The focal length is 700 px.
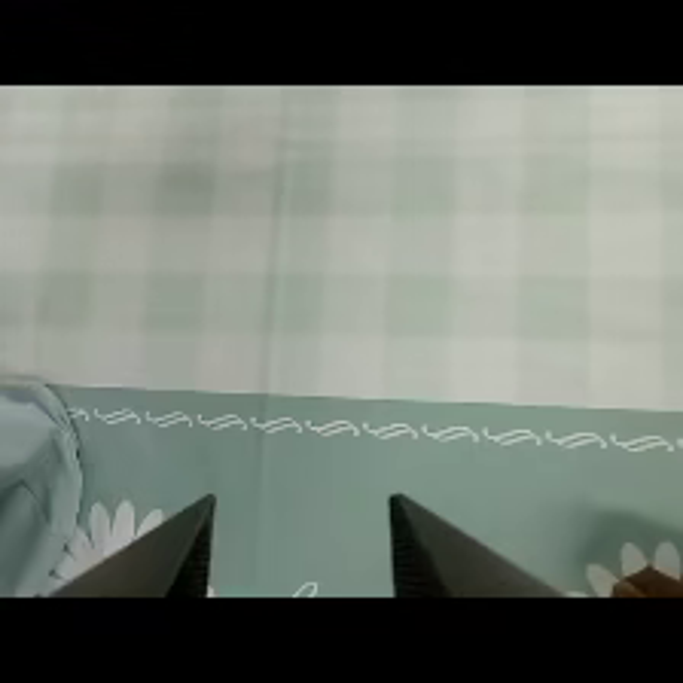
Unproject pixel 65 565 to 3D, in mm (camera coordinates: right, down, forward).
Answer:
(-148, 119, 448)

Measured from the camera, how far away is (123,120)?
1.626 feet

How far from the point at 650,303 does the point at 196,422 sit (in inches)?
11.14

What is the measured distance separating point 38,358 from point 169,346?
94 millimetres

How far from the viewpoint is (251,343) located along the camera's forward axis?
17.77 inches

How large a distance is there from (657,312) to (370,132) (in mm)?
210

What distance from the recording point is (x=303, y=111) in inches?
18.56

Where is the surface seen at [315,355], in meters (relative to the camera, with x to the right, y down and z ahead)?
(0.012, -0.015, 0.442)

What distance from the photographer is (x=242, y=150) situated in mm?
476

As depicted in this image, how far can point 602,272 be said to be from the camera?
0.42 m

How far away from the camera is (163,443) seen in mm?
450

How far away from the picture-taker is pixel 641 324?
408 mm

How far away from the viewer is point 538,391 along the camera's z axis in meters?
0.41

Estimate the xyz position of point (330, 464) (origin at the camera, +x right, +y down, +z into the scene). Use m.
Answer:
(0.021, 0.052, 0.426)

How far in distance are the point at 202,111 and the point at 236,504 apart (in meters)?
0.27

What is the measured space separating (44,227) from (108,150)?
7.0cm

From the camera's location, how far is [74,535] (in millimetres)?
450

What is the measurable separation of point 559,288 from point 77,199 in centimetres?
32.9
